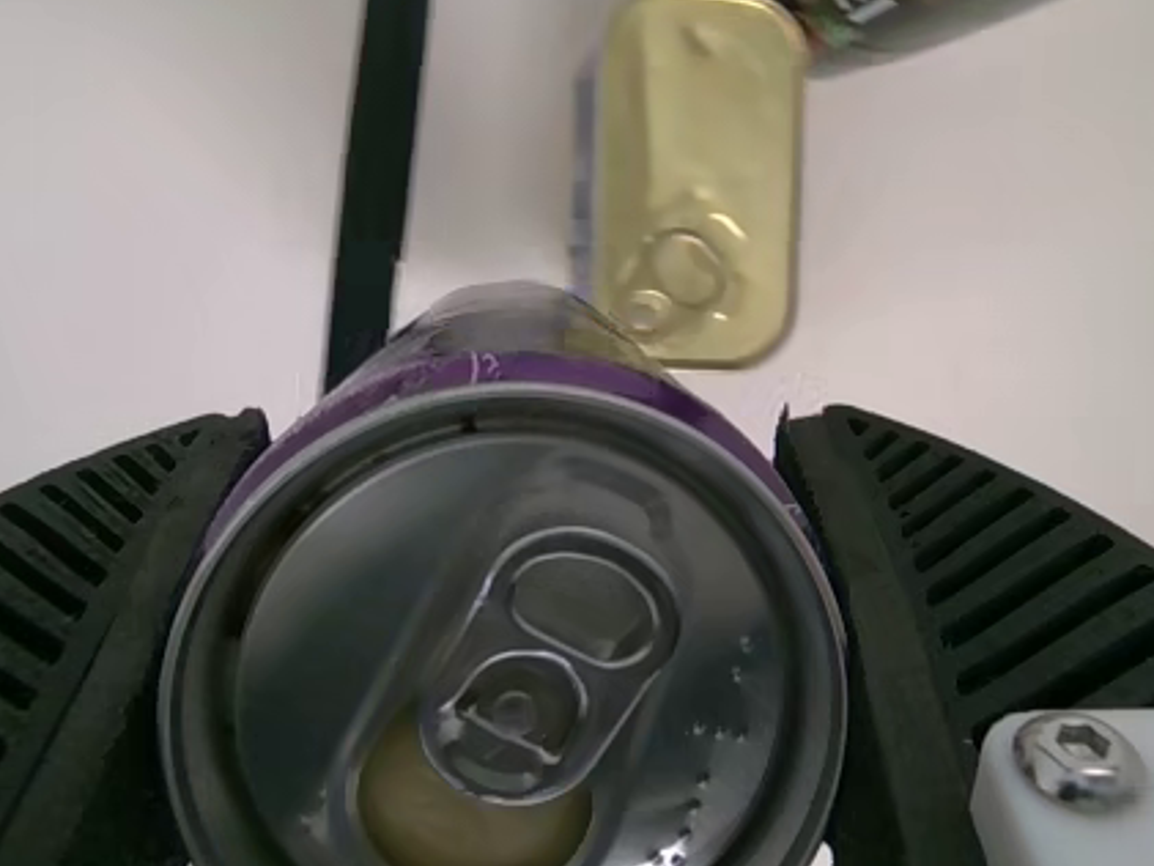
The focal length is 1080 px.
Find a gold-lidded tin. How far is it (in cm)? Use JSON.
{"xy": [692, 97], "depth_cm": 28.0}
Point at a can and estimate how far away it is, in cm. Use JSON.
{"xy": [502, 700], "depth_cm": 8.5}
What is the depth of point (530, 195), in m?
0.318
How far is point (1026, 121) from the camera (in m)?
0.358
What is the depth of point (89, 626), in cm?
8.3
